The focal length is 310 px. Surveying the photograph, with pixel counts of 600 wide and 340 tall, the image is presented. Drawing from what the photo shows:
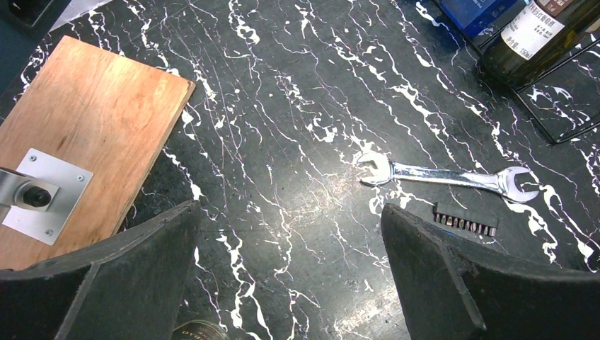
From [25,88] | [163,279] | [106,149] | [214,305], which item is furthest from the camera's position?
[25,88]

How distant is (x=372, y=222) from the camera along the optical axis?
1.260ft

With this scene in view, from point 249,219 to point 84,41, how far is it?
1.256 ft

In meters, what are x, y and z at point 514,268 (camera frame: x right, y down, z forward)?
(0.052, 0.023, 0.071)

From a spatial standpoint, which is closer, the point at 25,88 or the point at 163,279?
the point at 163,279

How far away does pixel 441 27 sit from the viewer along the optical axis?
45.6cm

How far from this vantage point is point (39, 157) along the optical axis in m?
0.403

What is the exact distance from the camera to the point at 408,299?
0.377 ft

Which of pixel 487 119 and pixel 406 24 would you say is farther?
pixel 406 24

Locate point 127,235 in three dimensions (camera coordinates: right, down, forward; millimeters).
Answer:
(-54, 20, 98)

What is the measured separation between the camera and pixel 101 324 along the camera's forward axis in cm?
7.3

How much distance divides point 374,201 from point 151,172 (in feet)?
0.977

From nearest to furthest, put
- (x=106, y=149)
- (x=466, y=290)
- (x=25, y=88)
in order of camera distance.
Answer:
(x=466, y=290) < (x=106, y=149) < (x=25, y=88)

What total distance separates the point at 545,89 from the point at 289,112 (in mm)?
362

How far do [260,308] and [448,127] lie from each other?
33.9cm

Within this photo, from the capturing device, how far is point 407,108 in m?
0.423

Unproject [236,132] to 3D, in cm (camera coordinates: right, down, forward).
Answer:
(-7.9, -5.5, 42.1)

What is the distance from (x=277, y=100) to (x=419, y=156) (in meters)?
0.207

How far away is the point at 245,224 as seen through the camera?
388 millimetres

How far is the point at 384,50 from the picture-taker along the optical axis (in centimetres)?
44.9

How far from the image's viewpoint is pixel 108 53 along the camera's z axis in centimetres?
44.7

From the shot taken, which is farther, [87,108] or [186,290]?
[87,108]

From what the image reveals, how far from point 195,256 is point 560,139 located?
496 millimetres
